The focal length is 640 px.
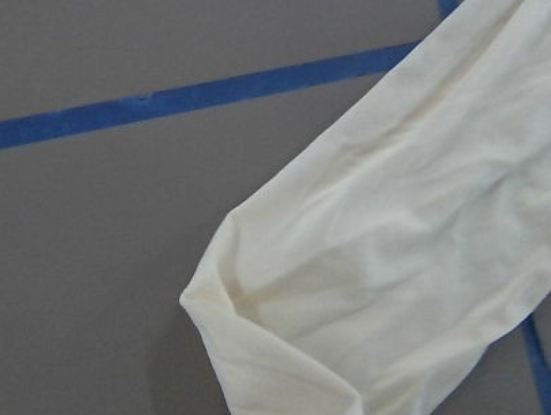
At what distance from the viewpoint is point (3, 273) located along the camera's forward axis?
23.1 centimetres

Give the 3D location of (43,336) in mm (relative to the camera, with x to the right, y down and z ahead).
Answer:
(-81, 45, 231)

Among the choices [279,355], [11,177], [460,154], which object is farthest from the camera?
[460,154]

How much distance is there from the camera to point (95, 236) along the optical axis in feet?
0.777

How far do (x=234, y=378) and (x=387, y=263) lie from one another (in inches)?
2.91

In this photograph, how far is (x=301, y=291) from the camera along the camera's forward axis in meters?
0.242

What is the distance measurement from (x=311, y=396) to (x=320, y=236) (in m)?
0.061

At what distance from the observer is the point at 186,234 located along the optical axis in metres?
0.243

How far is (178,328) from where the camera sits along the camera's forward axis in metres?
0.239

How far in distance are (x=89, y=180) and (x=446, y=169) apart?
0.138 m

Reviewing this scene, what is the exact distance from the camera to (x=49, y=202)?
0.235m

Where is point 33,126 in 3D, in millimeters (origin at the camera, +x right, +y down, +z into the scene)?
(-88, -30, 236)

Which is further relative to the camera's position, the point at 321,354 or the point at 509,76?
the point at 509,76

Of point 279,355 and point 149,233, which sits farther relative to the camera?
point 149,233

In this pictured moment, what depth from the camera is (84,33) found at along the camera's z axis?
241mm

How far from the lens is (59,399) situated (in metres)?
0.230

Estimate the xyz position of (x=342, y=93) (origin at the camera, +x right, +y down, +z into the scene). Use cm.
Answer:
(2.8, -4.7, 25.9)

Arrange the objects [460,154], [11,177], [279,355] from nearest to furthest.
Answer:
[279,355] < [11,177] < [460,154]

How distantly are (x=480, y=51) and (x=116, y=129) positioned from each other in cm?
15.5

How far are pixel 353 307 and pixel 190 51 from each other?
118 millimetres

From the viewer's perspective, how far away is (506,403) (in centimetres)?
25.9

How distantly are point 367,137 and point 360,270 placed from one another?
0.054 meters

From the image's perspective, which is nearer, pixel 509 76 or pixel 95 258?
pixel 95 258
